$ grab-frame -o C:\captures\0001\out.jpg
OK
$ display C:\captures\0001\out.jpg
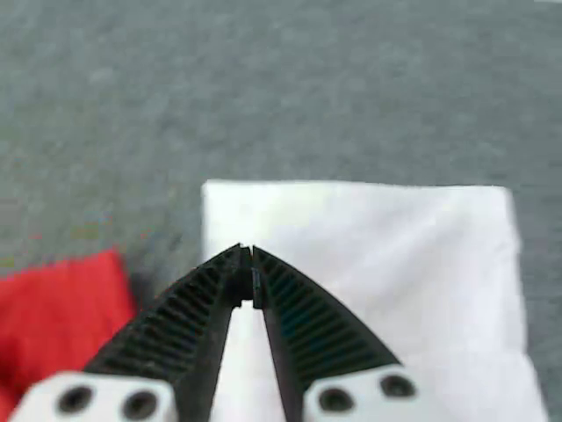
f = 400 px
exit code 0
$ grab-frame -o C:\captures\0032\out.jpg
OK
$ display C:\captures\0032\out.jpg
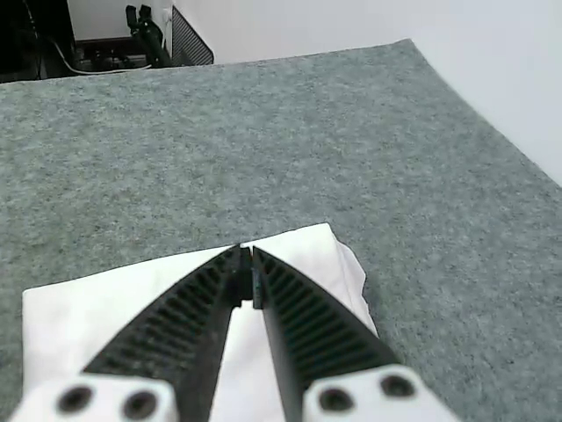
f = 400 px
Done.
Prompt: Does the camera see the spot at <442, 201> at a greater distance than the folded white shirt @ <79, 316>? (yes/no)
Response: yes

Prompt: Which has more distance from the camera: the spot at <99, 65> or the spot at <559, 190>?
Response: the spot at <99, 65>

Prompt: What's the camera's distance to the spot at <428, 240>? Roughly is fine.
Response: 28 centimetres

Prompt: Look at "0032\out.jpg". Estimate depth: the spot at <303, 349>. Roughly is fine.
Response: 9 centimetres

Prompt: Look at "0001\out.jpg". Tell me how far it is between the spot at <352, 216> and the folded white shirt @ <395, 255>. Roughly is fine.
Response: 3 centimetres

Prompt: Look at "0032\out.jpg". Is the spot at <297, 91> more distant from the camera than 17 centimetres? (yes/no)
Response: yes

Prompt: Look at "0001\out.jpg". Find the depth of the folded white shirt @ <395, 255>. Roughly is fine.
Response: 20 centimetres

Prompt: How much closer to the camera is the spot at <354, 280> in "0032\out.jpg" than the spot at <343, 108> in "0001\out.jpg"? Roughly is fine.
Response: 5 centimetres

